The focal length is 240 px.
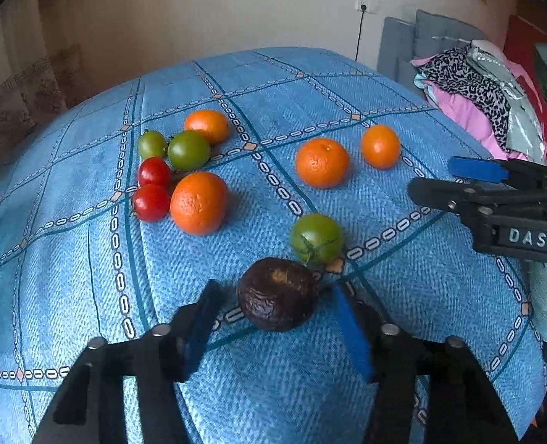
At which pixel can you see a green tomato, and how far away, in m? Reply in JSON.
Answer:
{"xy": [315, 238], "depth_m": 0.119}

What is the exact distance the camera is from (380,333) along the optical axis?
0.072 metres

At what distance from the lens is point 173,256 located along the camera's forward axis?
13.6 centimetres

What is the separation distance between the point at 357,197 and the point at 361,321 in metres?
0.107

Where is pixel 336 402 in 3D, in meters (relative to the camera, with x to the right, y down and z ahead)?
(0.030, 0.085, 0.085)

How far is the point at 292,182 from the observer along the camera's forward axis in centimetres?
17.4

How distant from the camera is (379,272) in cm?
13.0

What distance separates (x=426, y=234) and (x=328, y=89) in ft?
0.760

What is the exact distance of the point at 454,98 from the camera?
2.818ft

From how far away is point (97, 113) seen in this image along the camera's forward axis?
271 millimetres

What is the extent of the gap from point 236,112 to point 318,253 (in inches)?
7.66

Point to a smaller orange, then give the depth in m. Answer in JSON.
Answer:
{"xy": [207, 125], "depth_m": 0.184}

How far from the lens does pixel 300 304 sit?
0.316 ft

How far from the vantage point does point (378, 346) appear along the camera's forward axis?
0.223 feet

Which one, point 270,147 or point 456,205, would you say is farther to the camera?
point 270,147

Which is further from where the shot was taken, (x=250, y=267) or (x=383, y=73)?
(x=383, y=73)

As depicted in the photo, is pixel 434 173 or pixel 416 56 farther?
pixel 416 56

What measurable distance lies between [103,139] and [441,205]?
1.118 feet

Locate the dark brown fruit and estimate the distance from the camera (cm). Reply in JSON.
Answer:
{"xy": [276, 294], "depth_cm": 9.8}

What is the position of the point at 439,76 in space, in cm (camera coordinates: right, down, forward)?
(97.3, -86.7, 92.5)
